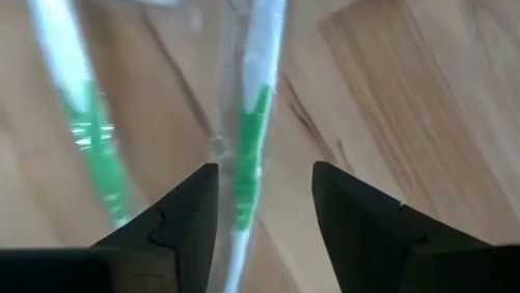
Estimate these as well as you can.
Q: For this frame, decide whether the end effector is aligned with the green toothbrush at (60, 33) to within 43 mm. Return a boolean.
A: False
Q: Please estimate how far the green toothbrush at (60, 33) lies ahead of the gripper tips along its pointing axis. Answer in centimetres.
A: Roughly 3 cm
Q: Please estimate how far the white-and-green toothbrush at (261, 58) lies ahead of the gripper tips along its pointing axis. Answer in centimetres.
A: Roughly 3 cm
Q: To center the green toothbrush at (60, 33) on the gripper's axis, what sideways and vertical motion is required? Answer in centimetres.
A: 8 cm to the left, then 4 cm up
